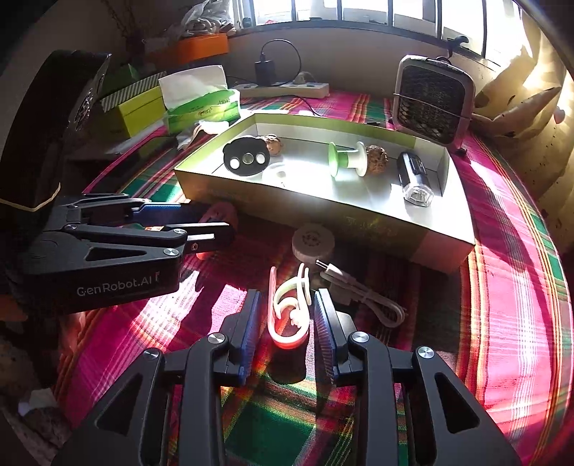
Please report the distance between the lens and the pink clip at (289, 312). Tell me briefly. Around 115 mm.
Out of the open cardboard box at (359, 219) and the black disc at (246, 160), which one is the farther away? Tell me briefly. The black disc, I'd say.
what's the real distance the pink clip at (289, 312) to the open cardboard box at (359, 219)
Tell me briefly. They're about 68 mm apart.
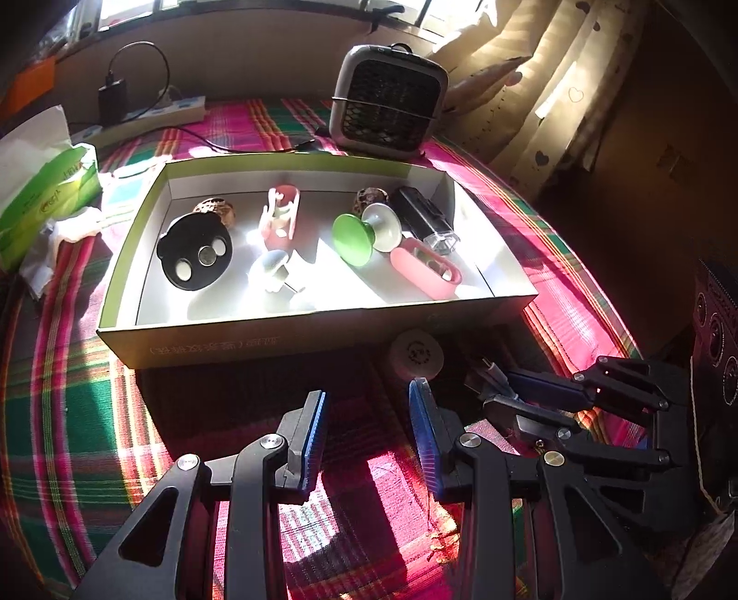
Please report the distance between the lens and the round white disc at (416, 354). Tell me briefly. Around 135 mm.
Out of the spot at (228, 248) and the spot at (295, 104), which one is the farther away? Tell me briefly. The spot at (295, 104), I'd say.
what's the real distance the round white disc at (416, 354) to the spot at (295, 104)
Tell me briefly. They're about 480 mm apart.
